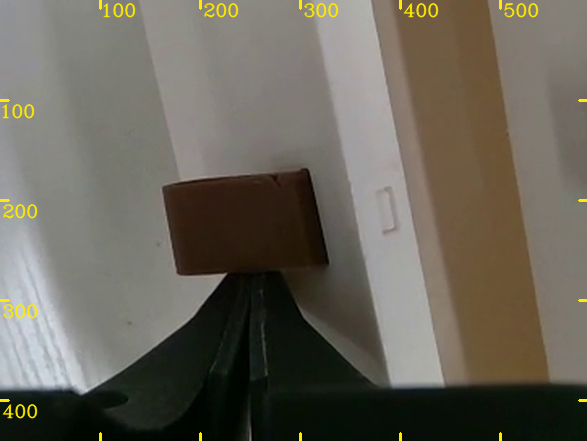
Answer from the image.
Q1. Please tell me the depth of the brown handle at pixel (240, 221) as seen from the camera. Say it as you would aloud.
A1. thirteen centimetres

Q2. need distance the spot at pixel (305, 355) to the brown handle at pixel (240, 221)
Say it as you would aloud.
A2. five centimetres

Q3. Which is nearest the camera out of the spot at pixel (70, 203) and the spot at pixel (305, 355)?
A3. the spot at pixel (305, 355)

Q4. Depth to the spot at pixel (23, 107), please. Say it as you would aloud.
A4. twenty-three centimetres

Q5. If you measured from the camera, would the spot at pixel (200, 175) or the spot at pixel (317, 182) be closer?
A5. the spot at pixel (317, 182)

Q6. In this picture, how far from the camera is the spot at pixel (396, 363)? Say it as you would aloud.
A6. thirteen centimetres

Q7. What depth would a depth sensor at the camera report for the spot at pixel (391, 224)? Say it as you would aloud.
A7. thirteen centimetres

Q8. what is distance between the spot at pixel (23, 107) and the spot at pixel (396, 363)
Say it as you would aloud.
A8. seventeen centimetres

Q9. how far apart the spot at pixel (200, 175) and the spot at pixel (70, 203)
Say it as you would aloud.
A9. eleven centimetres

